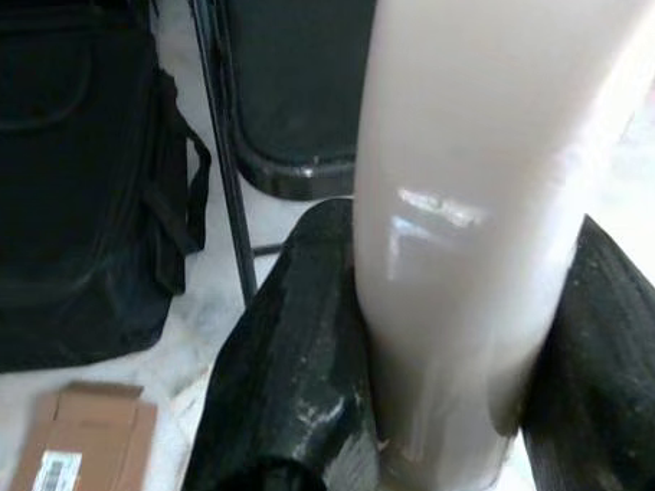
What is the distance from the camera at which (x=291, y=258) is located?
6.5 cm

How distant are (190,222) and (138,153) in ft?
0.601

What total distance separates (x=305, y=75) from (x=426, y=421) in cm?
49.8

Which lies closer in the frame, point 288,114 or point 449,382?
point 449,382

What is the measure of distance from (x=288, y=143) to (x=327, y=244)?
0.427m

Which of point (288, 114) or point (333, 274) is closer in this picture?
point (333, 274)

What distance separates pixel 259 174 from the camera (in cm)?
48.3

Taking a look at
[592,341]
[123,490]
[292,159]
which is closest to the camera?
[592,341]

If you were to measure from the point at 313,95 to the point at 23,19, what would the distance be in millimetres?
592

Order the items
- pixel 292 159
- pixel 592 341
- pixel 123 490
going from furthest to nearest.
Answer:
pixel 123 490
pixel 292 159
pixel 592 341

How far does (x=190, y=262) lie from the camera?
0.903m

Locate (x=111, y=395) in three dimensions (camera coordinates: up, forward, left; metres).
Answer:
(-0.196, 0.787, 0.283)

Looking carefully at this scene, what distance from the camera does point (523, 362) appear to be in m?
0.064

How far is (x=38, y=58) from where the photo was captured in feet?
2.695

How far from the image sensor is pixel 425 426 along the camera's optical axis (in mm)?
69

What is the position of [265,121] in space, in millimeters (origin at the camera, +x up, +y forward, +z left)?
(107, 497, 52)

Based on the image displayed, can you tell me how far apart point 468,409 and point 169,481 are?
0.753 metres

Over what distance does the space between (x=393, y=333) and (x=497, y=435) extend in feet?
0.069

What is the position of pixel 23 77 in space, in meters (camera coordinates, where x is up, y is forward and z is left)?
(0.235, 0.804, 0.422)

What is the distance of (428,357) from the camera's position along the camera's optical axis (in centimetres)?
6.2

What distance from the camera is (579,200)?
0.056 meters

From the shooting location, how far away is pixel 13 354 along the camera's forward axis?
2.505 ft
